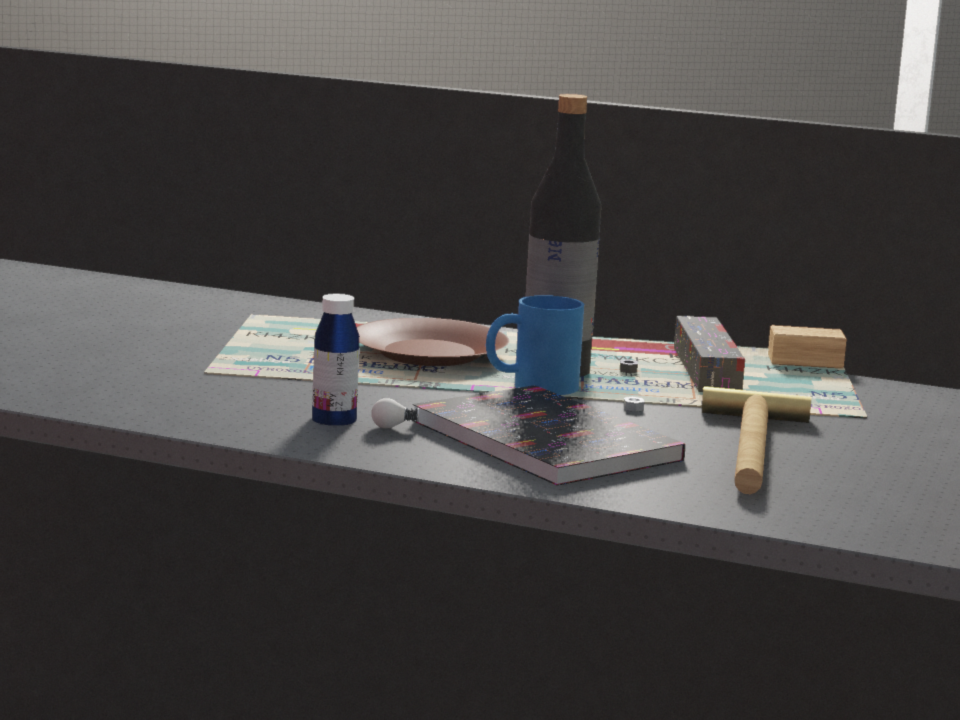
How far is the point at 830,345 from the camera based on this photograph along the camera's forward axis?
7.037ft

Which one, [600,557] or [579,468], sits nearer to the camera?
[579,468]

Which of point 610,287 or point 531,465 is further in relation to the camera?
point 610,287

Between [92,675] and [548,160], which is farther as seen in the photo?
[92,675]

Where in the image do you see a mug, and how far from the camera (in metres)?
[543, 343], 1.965 metres

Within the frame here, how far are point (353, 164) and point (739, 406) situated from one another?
923 millimetres

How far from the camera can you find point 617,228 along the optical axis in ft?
8.394

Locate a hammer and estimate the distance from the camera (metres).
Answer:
(754, 425), 1.825 metres

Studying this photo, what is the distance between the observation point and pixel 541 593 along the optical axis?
271.9cm

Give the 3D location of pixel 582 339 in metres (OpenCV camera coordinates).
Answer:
(0.111, -0.022, 2.047)

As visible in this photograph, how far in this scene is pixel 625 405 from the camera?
1.946m

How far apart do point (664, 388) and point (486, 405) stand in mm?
247

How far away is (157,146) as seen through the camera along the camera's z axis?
2777mm

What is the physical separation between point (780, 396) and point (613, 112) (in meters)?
0.710

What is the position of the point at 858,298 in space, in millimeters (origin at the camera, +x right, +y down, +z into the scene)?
(494, -80, 2465)

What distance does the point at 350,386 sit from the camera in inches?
72.32

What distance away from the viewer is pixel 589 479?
1718mm

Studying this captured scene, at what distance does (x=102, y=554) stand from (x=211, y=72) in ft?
2.593

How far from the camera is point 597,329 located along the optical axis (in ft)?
8.532
